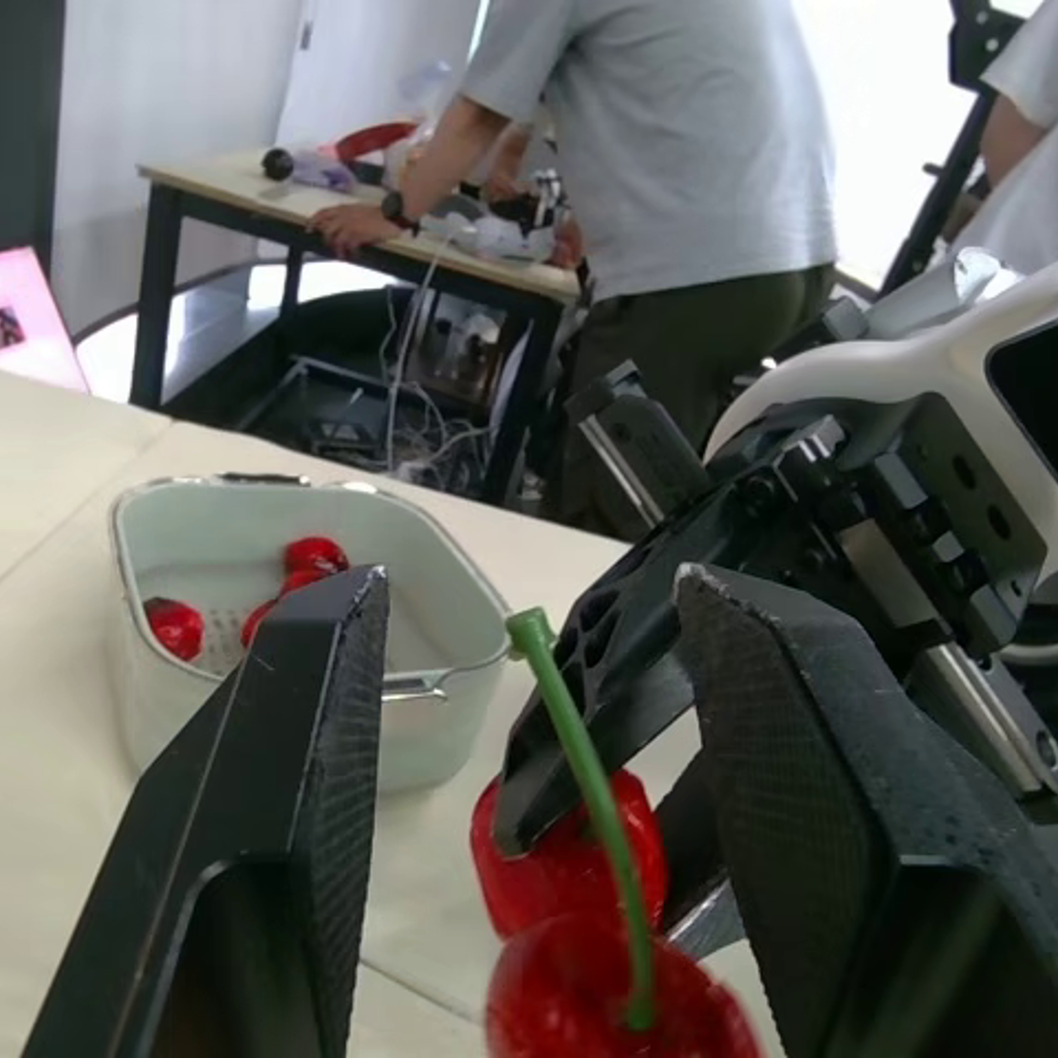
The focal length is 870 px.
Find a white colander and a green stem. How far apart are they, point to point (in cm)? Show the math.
White colander: pixel (199, 673), depth ≈ 28.2 cm
Green stem: pixel (578, 772), depth ≈ 9.8 cm
Offset across the image ≈ 9.9 cm
Depth offset = 28.2 - 9.8 = 18.4 cm
Distance = sqrt(offset across the image^2 + depth offset^2) = sqrt(9.9^2 + 18.4^2) = 20.9 cm
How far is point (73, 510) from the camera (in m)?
0.480
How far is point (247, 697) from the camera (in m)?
0.069
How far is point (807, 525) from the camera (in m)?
0.138
